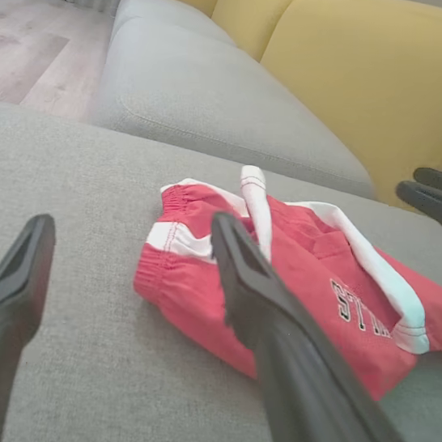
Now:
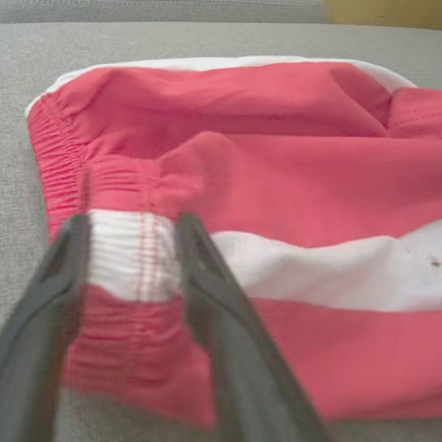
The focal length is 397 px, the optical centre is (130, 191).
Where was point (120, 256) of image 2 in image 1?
[208, 251]
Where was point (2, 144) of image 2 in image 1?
[138, 203]
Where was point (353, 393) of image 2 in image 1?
hidden
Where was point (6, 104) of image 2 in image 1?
[141, 184]
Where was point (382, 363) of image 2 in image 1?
hidden
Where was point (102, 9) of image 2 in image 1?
[198, 143]
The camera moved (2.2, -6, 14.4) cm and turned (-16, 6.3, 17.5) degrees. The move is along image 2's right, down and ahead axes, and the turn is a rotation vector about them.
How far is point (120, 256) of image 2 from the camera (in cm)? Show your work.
In image 1: (208, 251)
Lens distortion: small
Without the rotation = (208, 251) rotated by (16, -6.3, -17.5) degrees = (161, 122)
Parallax in y = 122 - 256 = -134 px
Pixels from centre = 122 - 191 = -69 px
Depth = (focal length * move down - pixels from centre * move ahead) / parallax = (397 * (-6) - (-69) * 14.4) / (-134) = (-2382 - (-993.6)) / (-134) = -1388.4 / (-134) = 10.4 cm
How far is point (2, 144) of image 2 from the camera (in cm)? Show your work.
In image 1: (138, 203)
Lens distortion: small
Without the rotation = (138, 203) rotated by (16, -6.3, -17.5) degrees = (80, 95)
Parallax in x = 80 - 2 = 78 px
Pixels from centre = 80 - 130 = -50 px
Depth = (focal length * move right - pixels from centre * move ahead) / parallax = (397 * 2.2 - (-50) * 14.4) / 78 = (873.4 - (-720)) / 78 = 1593.4 / 78 = 20.4 cm
